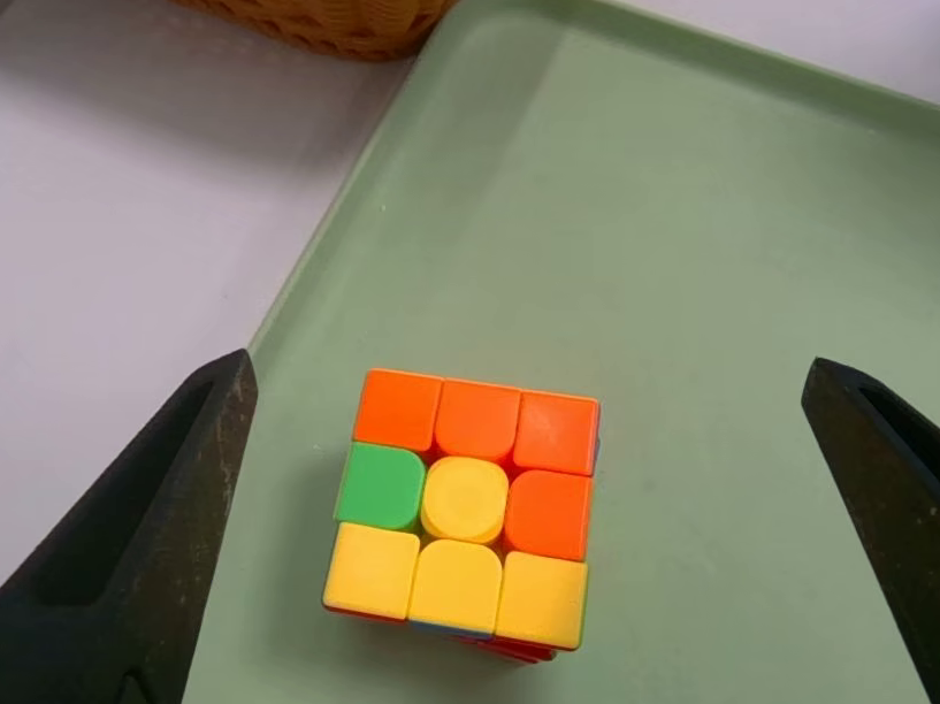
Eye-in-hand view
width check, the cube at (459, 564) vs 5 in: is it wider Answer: No
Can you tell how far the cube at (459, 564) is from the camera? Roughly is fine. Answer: Depth: 16 cm.
